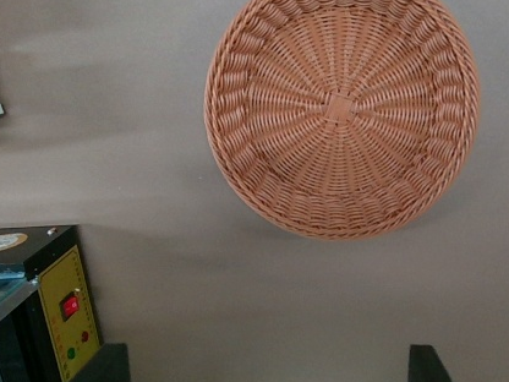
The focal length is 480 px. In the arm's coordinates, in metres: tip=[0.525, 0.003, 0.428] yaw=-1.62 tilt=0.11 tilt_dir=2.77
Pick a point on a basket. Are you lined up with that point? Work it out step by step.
Basket: pixel (341, 102)
Going straight down, the gripper lands at: (307, 150)
Gap right in the image ≈ 0.039 m
Gap up in the image ≈ 0.056 m
Image right, in the arm's axes = (cos(yaw), sin(yaw)) = (cos(-1.62), sin(-1.62)) = (-0.049, -0.999)
Image up, in the arm's axes = (-sin(yaw), cos(yaw)) = (0.999, -0.049)
Move = gap right × image right + gap up × image up = 0.039 × (-0.049, -0.999) + 0.056 × (0.999, -0.049) = (0.054, -0.042) m
Goal = tip + move = (0.525, 0.003) + (0.054, -0.042) = (0.579, -0.039) m
Length of the move = √(0.054² + (-0.042)²) = 0.068 m
Lined up (within 0.02 m)? 0.068 ≥ 0.02, so no
